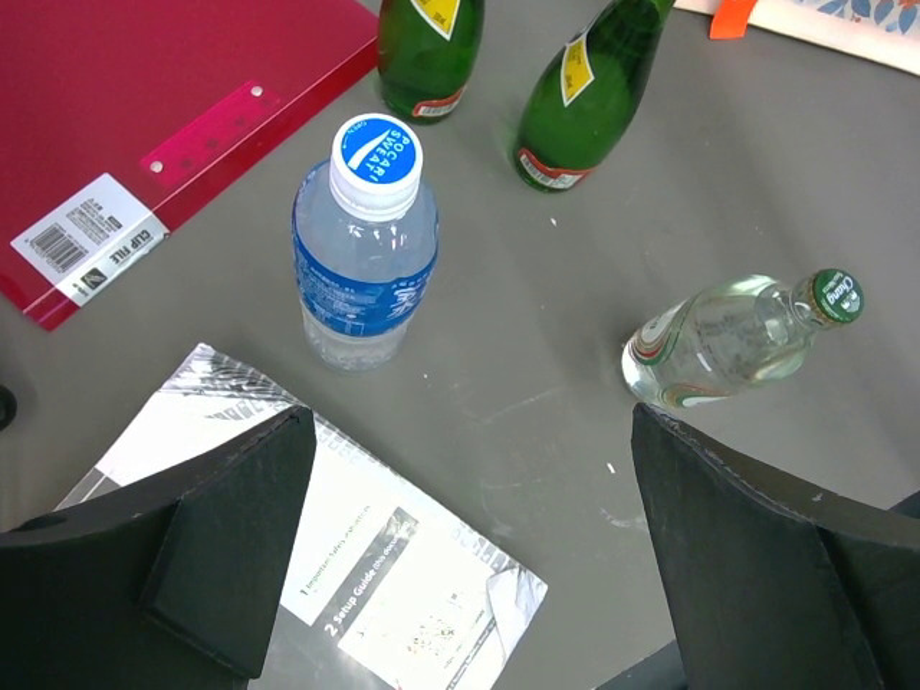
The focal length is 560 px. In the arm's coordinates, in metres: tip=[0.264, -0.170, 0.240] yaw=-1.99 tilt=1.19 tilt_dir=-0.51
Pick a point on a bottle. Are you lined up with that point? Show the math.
Bottle: at (365, 212)
Spot straight below the gripper: (402, 477)
Gap right in the picture: about -0.030 m
Gap up in the picture: about 0.073 m
Picture right, in the arm's axes = (cos(yaw), sin(yaw)) = (cos(-1.99), sin(-1.99)) = (-0.407, -0.913)
Picture up, in the arm's axes = (-sin(yaw), cos(yaw)) = (0.913, -0.407)
Move = gap right * picture right + gap up * picture up = -0.030 * (-0.407, -0.913) + 0.073 * (0.913, -0.407) = (0.079, -0.002) m
Target = tip + move = (0.264, -0.170) + (0.079, -0.002) = (0.343, -0.172) m
Length of the move = sqrt(0.079^2 + (-0.002)^2) = 0.079 m
Lined up (within 0.02 m)? 0.079 >= 0.02, so no
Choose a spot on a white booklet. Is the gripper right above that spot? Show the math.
White booklet: at (400, 600)
Spot straight below the gripper: (402, 477)
Gap right in the picture: about 0.002 m
Gap up in the picture: about -0.070 m
Picture right, in the arm's axes = (cos(yaw), sin(yaw)) = (cos(-1.99), sin(-1.99)) = (-0.407, -0.913)
Picture up, in the arm's axes = (-sin(yaw), cos(yaw)) = (0.913, -0.407)
Move = gap right * picture right + gap up * picture up = 0.002 * (-0.407, -0.913) + (-0.070) * (0.913, -0.407) = (-0.065, 0.027) m
Target = tip + move = (0.264, -0.170) + (-0.065, 0.027) = (0.199, -0.143) m
Length of the move = sqrt((-0.065)^2 + 0.027^2) = 0.070 m
Lined up (within 0.02 m)? 0.070 >= 0.02, so no
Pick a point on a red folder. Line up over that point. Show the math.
Red folder: at (141, 104)
Spot straight below the gripper: (402, 477)
Gap right in the picture: about -0.184 m
Gap up in the picture: about 0.240 m
Picture right, in the arm's axes = (cos(yaw), sin(yaw)) = (cos(-1.99), sin(-1.99)) = (-0.407, -0.913)
Picture up, in the arm's axes = (-sin(yaw), cos(yaw)) = (0.913, -0.407)
Move = gap right * picture right + gap up * picture up = -0.184 * (-0.407, -0.913) + 0.240 * (0.913, -0.407) = (0.294, 0.070) m
Target = tip + move = (0.264, -0.170) + (0.294, 0.070) = (0.558, -0.100) m
Length of the move = sqrt(0.294^2 + 0.070^2) = 0.302 m
Lined up before moving (within 0.02 m)? 0.302 >= 0.02, so no
